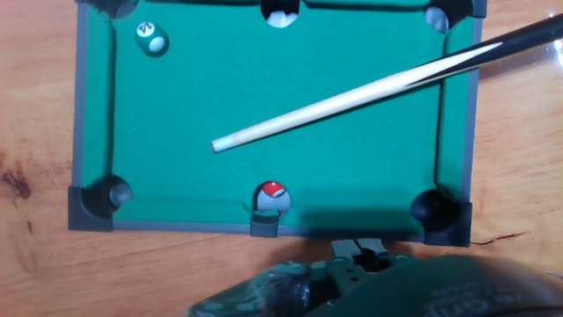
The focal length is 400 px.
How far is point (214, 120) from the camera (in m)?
0.36
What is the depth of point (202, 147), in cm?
36.3
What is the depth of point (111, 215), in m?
0.37
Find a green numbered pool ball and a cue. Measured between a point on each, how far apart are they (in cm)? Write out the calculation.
Green numbered pool ball: at (151, 39), depth ~ 33.9 cm
Cue: at (542, 32), depth ~ 32.0 cm
Difference across the image ~ 32.0 cm
Depth difference = 33.9 - 32.0 = 1.9 cm
Total distance = sqrt(difference across the image**2 + depth difference**2) = sqrt(32.0**2 + 1.9**2) = 32.1 cm
